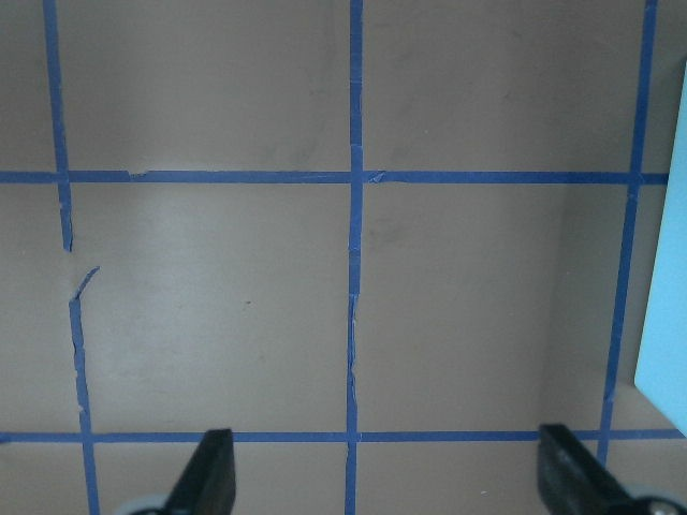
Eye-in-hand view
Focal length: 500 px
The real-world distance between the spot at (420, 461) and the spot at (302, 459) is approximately 11.1 cm.
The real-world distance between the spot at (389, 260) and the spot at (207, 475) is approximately 32.6 cm.
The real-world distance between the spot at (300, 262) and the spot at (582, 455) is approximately 32.8 cm.
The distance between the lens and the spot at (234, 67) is 40.1 cm.
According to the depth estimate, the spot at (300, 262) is 43.3 cm from the camera.
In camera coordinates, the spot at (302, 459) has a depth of 46.9 cm.
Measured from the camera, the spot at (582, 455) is 12.4 cm away.
